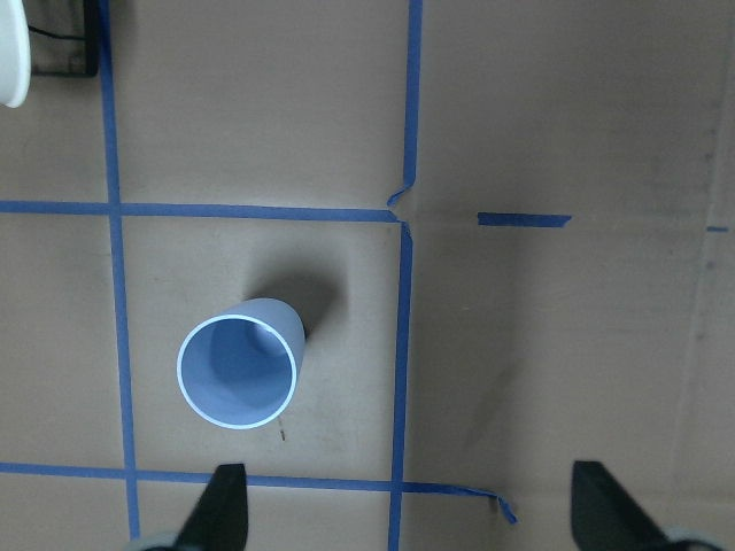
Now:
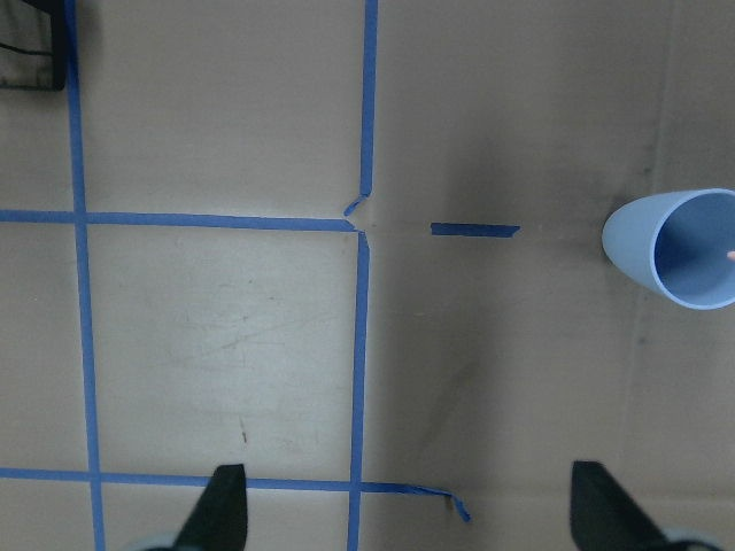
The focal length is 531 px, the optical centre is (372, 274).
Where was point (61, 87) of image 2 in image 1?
[94, 73]
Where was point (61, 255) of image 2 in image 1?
[95, 248]
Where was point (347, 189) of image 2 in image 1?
[390, 179]
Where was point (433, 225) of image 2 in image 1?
[480, 215]
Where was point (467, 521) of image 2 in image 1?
[513, 523]
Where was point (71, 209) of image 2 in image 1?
[105, 200]
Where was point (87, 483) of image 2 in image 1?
[123, 481]
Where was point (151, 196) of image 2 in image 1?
[186, 187]
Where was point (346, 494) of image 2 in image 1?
[387, 494]
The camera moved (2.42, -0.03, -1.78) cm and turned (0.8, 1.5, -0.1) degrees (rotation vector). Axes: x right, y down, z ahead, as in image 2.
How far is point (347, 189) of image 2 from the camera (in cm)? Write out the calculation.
Same point in image 1: (390, 179)
Lens distortion: small
With the camera's turn undone = (390, 179) rotated by (-0.8, -1.5, 0.1) degrees = (376, 187)
Disparity in x = 376 − 347 = 29 px
Pixels from centre = 376 − 372 = 4 px
Depth = (focal length × move right − pixels from centre × move ahead) ÷ disparity = (531 × 2.42 − 4 × (-1.78)) ÷ 29 = (1285.02 − (-7.12)) ÷ 29 = 1292.14 ÷ 29 = 44.6 cm
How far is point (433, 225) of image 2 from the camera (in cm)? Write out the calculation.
Same point in image 1: (480, 215)
Lens distortion: small
With the camera's turn undone = (480, 215) rotated by (-0.8, -1.5, 0.1) degrees = (466, 223)
Disparity in x = 466 − 433 = 33 px
Pixels from centre = 466 − 372 = 94 px
Depth = (focal length × move right − pixels from centre × move ahead) ÷ disparity = (531 × 2.42 − 94 × (-1.78)) ÷ 33 = (1285.02 − (-167.32)) ÷ 33 = 1452.34 ÷ 33 = 44.0 cm
